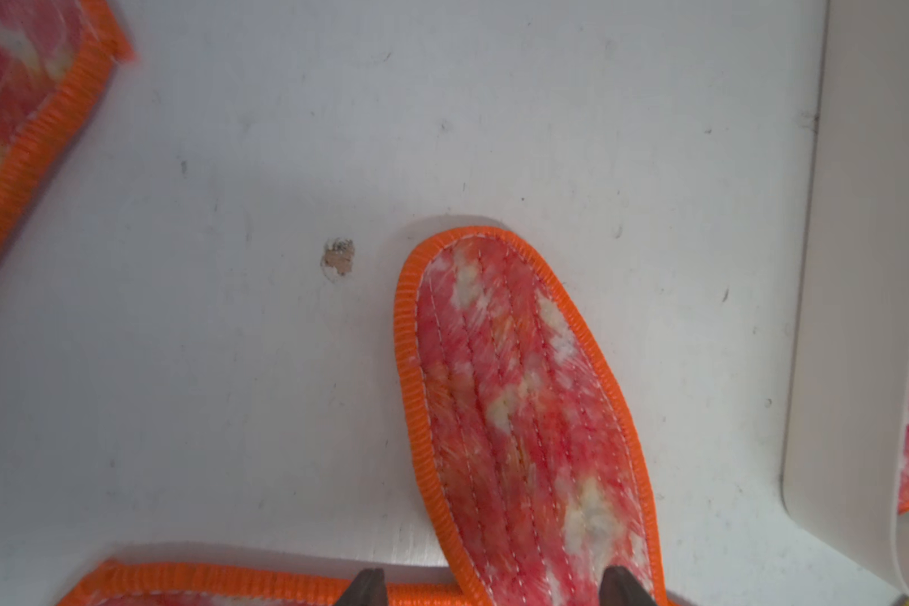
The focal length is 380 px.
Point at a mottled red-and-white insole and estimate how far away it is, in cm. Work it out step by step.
Pixel: (527, 453)
Endpoints: (435, 528), (635, 434)
Apparent span = sqrt((635 - 435)^2 + (528 - 434)^2) = 221 px
Real span: about 8.0 cm
Depth = focal length * real span / apparent span = 380 * 8.0 / 221 = 13.8 cm
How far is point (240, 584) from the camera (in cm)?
11.8
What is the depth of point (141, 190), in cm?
11.4
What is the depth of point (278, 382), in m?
0.126
